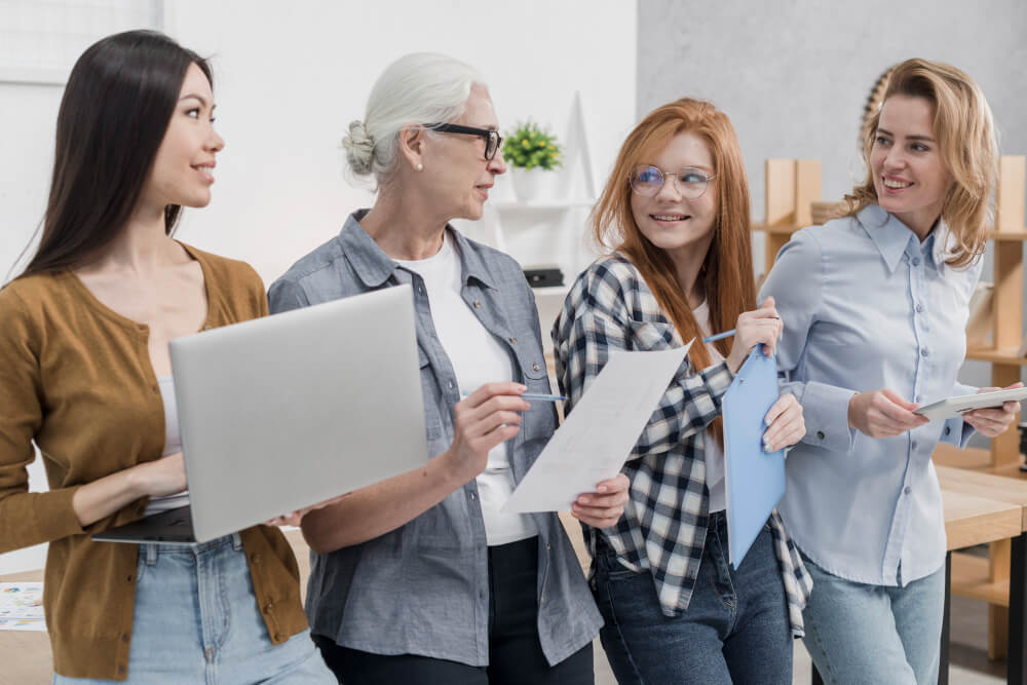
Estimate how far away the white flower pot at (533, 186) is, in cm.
402.7
